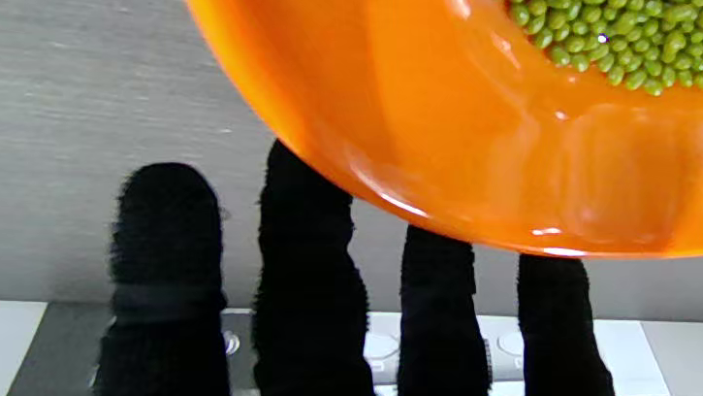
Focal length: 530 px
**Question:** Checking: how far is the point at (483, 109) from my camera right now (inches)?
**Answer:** 4.9 inches

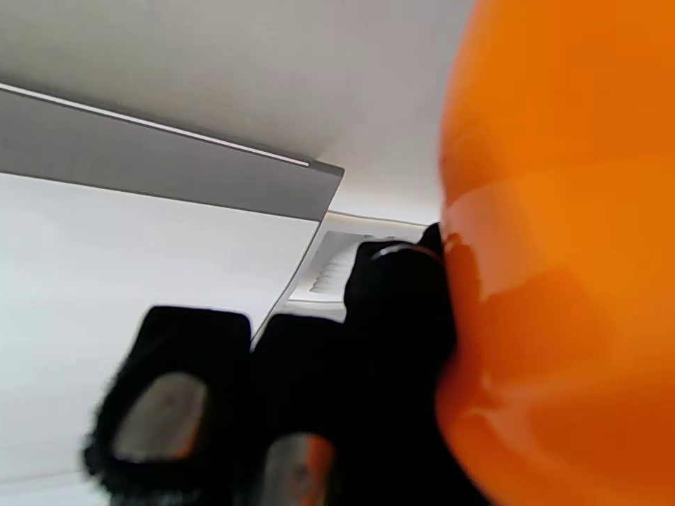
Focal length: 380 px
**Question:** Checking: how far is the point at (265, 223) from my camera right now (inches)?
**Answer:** 13.1 inches

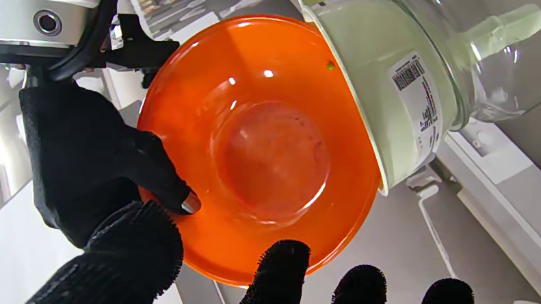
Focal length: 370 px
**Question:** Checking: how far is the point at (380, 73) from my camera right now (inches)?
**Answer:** 6.7 inches

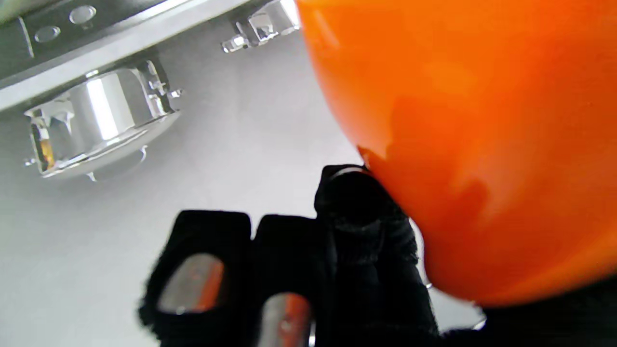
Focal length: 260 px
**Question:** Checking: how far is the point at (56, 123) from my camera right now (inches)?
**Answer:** 10.0 inches

